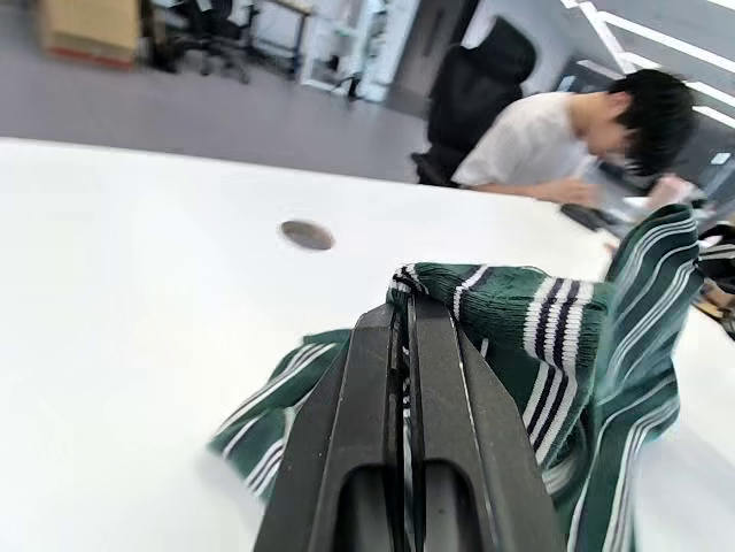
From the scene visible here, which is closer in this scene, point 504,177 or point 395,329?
point 395,329

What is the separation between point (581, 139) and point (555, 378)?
1.130 metres

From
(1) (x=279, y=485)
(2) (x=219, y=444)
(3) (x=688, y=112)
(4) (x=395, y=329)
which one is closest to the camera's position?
(1) (x=279, y=485)

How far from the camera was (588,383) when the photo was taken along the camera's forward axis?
8.1 cm

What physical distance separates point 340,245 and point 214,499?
27.2 centimetres

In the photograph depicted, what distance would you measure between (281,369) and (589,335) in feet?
0.587

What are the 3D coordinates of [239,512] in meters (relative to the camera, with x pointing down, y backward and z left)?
(0.102, -0.165, 0.066)

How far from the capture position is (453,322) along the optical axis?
75mm

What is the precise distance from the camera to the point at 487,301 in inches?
3.24

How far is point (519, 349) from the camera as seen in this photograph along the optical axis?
8.2 centimetres

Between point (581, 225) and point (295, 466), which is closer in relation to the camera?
point (295, 466)

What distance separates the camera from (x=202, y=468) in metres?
0.172

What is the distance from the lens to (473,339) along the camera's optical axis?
0.086 meters

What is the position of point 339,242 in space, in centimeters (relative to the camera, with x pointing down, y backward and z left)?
(-6.0, -39.3, 4.5)

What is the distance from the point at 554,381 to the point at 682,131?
1143 mm

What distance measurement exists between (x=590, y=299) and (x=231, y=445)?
0.554 ft

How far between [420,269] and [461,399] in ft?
0.124

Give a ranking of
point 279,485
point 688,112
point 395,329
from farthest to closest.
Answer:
1. point 688,112
2. point 395,329
3. point 279,485

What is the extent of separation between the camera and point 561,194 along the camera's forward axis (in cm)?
97.1

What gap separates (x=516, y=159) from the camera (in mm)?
1004

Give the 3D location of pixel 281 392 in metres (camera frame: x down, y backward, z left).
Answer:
(0.053, -0.190, 0.053)

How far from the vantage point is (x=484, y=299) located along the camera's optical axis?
83 millimetres

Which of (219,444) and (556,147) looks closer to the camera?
(219,444)
